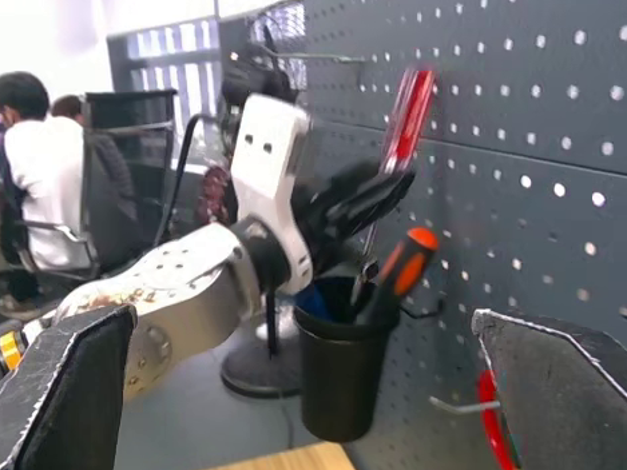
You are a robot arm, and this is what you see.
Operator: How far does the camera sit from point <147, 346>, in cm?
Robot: 26.4 cm.
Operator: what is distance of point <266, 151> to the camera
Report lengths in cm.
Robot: 29.8 cm.
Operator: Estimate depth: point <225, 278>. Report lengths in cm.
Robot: 28.8 cm.
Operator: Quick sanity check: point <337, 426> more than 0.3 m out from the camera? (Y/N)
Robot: Y.
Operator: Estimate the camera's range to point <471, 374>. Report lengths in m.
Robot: 0.364 m.
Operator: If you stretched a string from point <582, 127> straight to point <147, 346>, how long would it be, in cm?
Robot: 23.6 cm.
